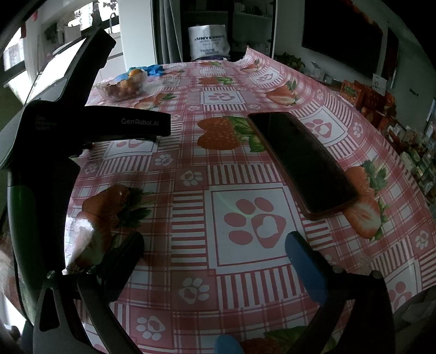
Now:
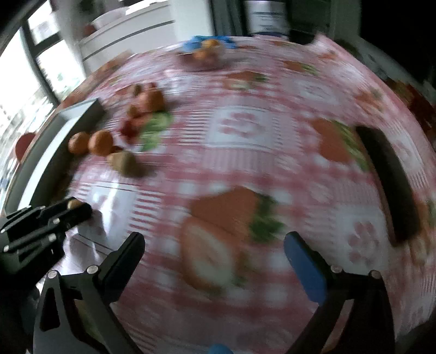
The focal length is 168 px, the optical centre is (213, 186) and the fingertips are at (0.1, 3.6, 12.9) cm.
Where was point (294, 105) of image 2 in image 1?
[189, 112]
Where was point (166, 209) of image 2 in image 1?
[70, 208]
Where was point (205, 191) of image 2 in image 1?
[94, 192]
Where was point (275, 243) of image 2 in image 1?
[139, 226]
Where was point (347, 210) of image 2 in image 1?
[221, 190]
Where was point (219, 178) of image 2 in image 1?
[105, 181]
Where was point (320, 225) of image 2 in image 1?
[186, 208]
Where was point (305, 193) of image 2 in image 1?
[175, 181]
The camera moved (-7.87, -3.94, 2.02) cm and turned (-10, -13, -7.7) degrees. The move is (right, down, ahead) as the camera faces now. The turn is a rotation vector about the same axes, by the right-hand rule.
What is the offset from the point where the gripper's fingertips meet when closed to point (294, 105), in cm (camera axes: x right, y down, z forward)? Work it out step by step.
Same point in image 1: (189, 112)
Lens distortion: too large to triangulate
Depth ≈ 19.2 cm
Right of the camera ≈ 11.1 cm
Down from the camera ≈ -11.1 cm
From the fingertips = (right, down, depth) - fingertips = (11.1, -11.1, 19.2) - (0.1, 3.6, 12.9) = (11.0, -14.7, 6.3) cm
Between the fingers? no
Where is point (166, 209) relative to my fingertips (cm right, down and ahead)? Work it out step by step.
Same point in image 1: (70, 208)
Lens distortion: significant, but it mostly cancels in the depth
With the camera's turn undone = (70, 208) rotated by (10, 13, 7.7) degrees = (126, 163)
Parallax in y = 163 - 209 = -46 px
Pixels from centre = 163 - 186 = -23 px
Depth = (focal length × move down - pixels from centre × move ahead) / parallax = (168 × (-3.94) - (-23) × 2.02) / (-46) = (-661.92 - (-46.46)) / (-46) = -615.46 / (-46) = 13.4 cm
Right of the camera ≈ -3.9 cm
Down from the camera ≈ 1.9 cm
From the fingertips = (right, down, depth) - fingertips = (-3.9, 1.9, 13.4) - (0.1, 3.6, 12.9) = (-4.0, -1.7, 0.5) cm
Between the fingers? maybe
